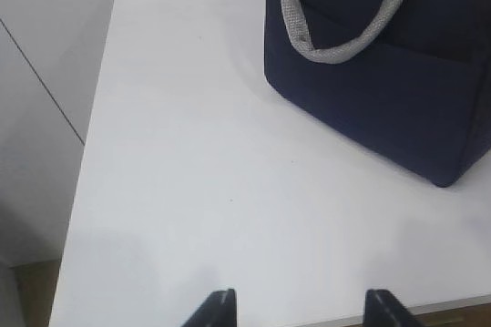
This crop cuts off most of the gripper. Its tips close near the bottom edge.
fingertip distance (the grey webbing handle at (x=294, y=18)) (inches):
9.7
